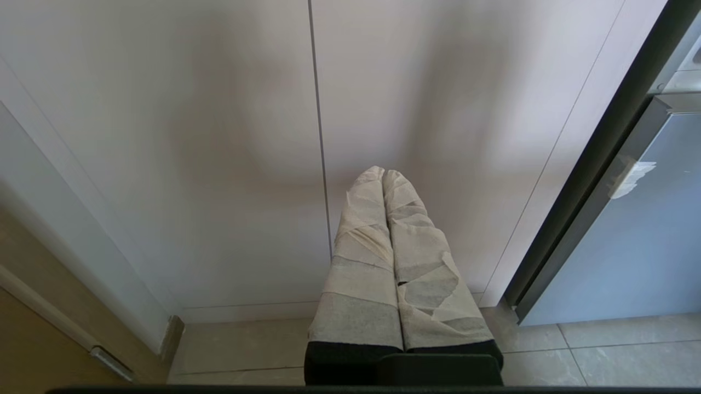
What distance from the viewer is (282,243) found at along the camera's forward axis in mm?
856

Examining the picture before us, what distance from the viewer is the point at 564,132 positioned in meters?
0.685

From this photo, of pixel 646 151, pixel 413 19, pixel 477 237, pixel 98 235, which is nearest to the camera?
pixel 413 19

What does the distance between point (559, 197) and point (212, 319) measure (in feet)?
3.380

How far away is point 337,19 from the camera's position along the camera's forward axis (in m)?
0.507

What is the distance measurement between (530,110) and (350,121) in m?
0.327

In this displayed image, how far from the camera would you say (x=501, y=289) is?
3.593 ft

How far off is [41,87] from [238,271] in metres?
0.555

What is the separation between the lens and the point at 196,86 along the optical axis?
55.9 centimetres

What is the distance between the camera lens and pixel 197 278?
0.925 m

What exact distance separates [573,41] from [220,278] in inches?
35.85

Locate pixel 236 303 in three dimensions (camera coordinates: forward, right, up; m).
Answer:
(1.042, -0.330, -0.305)

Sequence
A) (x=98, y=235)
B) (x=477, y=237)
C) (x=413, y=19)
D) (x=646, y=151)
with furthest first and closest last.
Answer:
(x=477, y=237)
(x=98, y=235)
(x=646, y=151)
(x=413, y=19)

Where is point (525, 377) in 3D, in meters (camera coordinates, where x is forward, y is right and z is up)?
(1.036, 0.517, -0.522)

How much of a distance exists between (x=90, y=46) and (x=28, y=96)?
0.465 feet

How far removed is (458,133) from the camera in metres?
0.668

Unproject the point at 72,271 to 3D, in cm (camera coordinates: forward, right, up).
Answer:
(65.9, -51.3, -13.5)

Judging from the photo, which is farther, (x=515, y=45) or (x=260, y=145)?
(x=260, y=145)

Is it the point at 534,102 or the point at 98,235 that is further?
the point at 98,235

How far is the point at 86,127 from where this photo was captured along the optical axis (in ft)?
1.930

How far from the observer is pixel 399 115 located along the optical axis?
2.063 ft

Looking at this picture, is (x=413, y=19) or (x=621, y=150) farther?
(x=621, y=150)

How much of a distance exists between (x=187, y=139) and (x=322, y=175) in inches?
9.95
